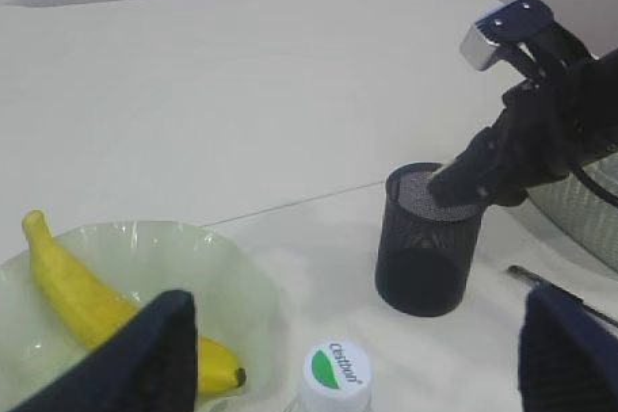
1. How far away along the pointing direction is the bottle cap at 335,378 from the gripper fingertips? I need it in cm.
around 13.3 centimeters
